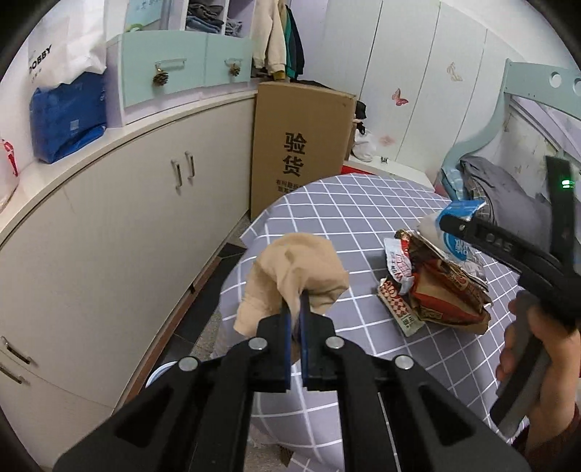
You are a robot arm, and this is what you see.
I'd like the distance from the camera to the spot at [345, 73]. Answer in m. About 1.188 metres.
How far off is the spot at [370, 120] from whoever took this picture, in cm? About 137.3 centimetres.
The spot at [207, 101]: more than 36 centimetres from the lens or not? Yes.
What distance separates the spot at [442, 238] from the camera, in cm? About 21.0 centimetres.
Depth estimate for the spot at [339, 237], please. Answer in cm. About 29.2 centimetres.
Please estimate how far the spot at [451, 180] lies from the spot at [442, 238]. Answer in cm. About 149.5 centimetres.
